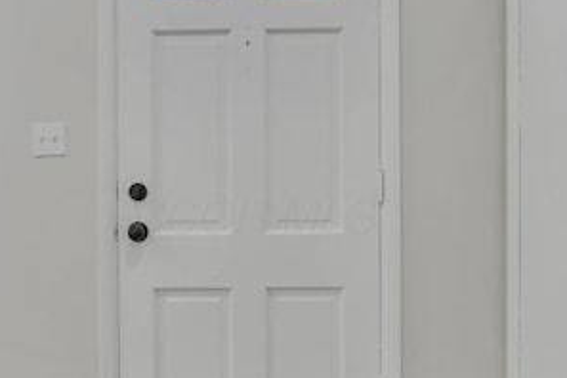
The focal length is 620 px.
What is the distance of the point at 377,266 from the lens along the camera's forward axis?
2089mm

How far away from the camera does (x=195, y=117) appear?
6.83ft

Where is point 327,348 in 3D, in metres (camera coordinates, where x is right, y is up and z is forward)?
(0.15, -0.54, 2.08)

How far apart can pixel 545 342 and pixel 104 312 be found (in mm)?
1390

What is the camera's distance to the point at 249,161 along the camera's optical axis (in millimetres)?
2075

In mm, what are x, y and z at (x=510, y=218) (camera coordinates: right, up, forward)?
(736, -99, 2061)

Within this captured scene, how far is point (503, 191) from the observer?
6.93 feet

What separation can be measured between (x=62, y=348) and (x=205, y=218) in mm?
662

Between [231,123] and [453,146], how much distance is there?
75 centimetres

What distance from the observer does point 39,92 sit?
2.09 meters

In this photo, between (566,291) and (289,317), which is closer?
(566,291)

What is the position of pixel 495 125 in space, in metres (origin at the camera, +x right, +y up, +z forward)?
(0.70, 0.21, 2.13)

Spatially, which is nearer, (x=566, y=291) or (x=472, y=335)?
(x=566, y=291)

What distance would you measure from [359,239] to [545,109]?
68cm

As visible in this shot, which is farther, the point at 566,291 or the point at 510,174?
the point at 510,174

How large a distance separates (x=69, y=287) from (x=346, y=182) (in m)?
1.00

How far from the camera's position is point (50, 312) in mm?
2071

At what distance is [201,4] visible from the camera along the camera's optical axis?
2.08 metres

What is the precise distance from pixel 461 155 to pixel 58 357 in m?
1.53

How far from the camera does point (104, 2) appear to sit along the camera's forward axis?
2.09 metres

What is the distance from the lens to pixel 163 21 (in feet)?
6.83
